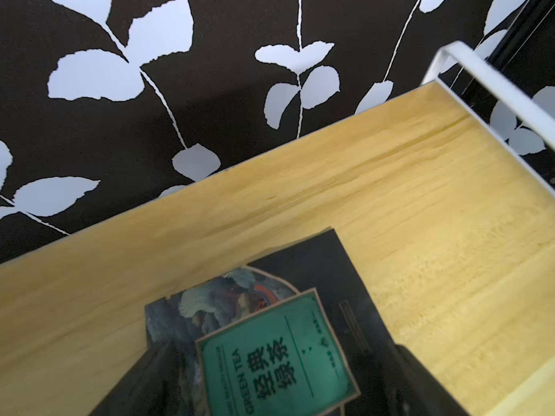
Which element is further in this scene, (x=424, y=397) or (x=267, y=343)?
(x=267, y=343)

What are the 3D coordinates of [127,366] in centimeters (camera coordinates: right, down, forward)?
(-5.7, 5.7, 10.6)

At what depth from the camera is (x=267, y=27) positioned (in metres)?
0.327

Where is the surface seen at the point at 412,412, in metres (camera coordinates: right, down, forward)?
(0.037, 0.053, 0.073)

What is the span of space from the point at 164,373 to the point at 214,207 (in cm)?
7.1

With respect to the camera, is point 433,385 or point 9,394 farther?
point 9,394

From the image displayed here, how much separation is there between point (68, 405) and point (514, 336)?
6.81 inches

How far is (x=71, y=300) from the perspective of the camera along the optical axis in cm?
11.6

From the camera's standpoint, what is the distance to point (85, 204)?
0.441 metres

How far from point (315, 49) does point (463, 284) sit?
362mm

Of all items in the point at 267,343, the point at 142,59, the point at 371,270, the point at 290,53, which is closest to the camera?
the point at 267,343

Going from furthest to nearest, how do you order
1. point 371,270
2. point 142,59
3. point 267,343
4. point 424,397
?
point 142,59 → point 371,270 → point 267,343 → point 424,397

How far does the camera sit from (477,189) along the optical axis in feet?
0.444

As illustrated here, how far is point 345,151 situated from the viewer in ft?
0.478

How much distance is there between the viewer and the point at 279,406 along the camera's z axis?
88 millimetres

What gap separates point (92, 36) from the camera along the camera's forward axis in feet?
0.871

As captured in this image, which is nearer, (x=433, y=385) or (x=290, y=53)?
(x=433, y=385)

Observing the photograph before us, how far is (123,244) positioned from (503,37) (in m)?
0.755

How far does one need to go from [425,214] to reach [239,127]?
0.365 meters

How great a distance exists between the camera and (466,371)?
102 millimetres

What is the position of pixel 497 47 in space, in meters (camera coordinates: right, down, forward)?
(0.467, -0.321, 0.549)

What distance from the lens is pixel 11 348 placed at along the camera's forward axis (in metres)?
0.109

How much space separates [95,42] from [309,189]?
0.277 m
